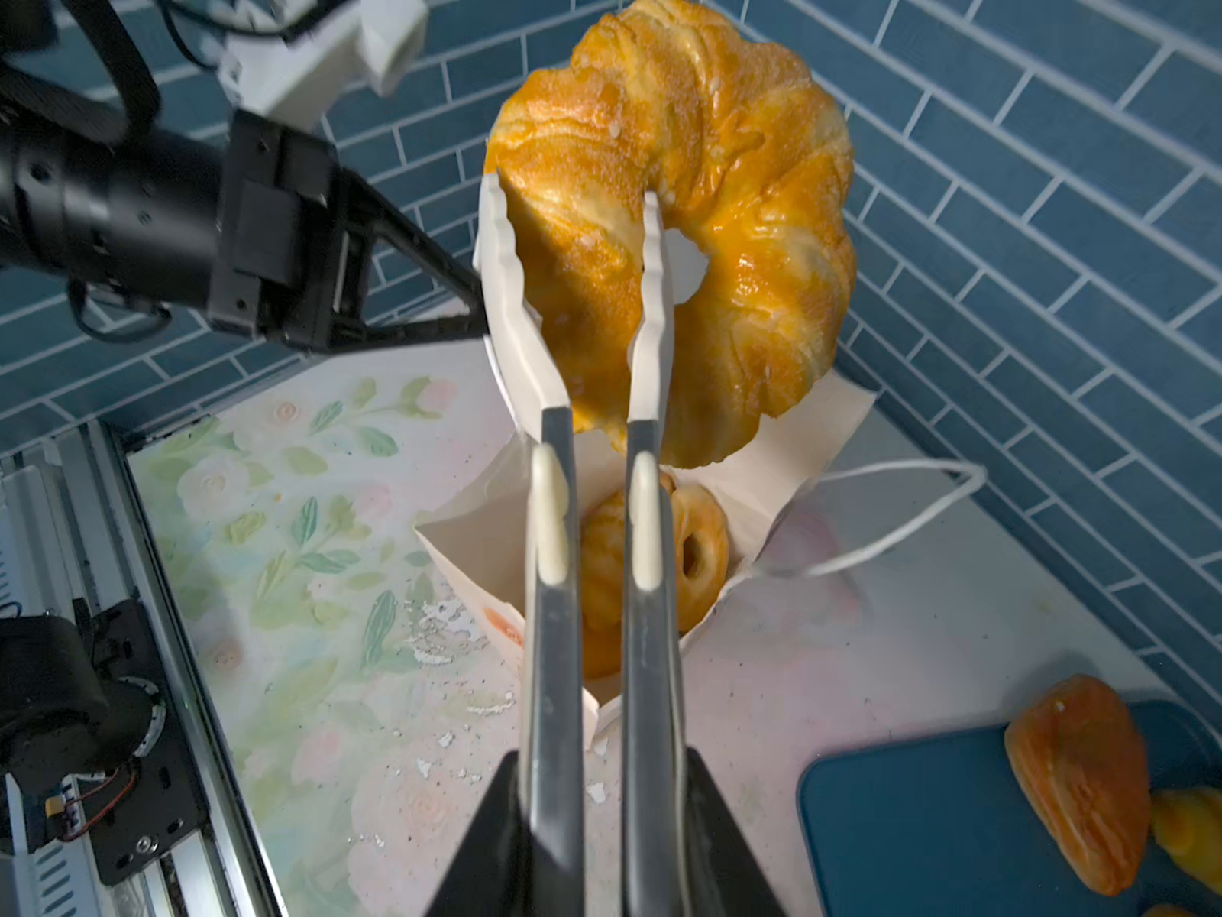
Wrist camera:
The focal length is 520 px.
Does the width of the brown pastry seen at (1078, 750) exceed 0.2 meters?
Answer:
no
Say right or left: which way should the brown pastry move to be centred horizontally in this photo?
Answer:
left
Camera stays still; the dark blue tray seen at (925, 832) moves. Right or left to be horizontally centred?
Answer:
left
